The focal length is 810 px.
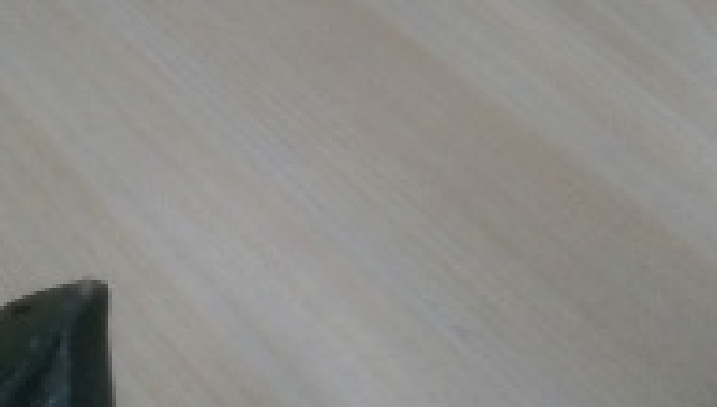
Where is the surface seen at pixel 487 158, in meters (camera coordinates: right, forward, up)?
(0.027, 0.176, 0.009)

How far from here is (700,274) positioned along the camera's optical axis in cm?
16.0

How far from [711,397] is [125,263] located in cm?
11.3

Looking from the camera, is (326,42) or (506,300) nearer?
(506,300)

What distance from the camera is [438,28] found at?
0.652ft

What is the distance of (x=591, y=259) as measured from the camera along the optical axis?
0.530 feet

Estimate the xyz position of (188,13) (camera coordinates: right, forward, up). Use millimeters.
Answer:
(-41, 200, 46)

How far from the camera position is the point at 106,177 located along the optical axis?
0.561ft

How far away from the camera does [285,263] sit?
0.16 meters

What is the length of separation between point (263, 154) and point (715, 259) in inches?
3.73

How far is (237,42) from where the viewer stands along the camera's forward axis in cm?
19.5

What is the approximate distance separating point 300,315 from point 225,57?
70 millimetres

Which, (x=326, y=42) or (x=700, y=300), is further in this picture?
(x=326, y=42)

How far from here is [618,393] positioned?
0.475ft

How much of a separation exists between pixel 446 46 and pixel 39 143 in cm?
9.5

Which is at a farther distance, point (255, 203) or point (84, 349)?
point (255, 203)

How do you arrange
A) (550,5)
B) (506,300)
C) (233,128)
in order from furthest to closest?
(550,5) > (233,128) > (506,300)

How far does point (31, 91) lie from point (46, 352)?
0.404ft

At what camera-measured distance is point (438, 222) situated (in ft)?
0.54

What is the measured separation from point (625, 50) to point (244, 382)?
11.9 cm

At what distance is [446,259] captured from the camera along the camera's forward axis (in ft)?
0.53

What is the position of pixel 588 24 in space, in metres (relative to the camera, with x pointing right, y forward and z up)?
(0.055, 0.201, 0.043)

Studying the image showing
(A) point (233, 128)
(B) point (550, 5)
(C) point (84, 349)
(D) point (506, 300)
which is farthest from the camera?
(B) point (550, 5)
